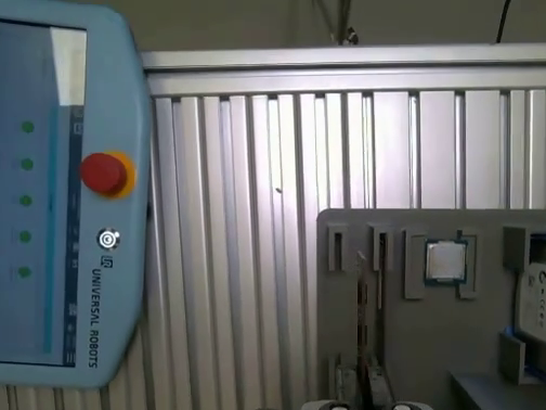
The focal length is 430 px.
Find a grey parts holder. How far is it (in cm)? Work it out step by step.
Location: (433, 332)
Opposite edges: (436, 209), (436, 409)
Size in the image = 409 − 209 = 200 px
True size ≈ 17.4 cm
Distance from the camera = focal length × true size ÷ size in the image = 430 × 17.4 ÷ 200 = 37.4 cm
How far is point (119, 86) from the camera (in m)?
0.317
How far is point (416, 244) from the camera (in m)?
0.353
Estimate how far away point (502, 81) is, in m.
0.358
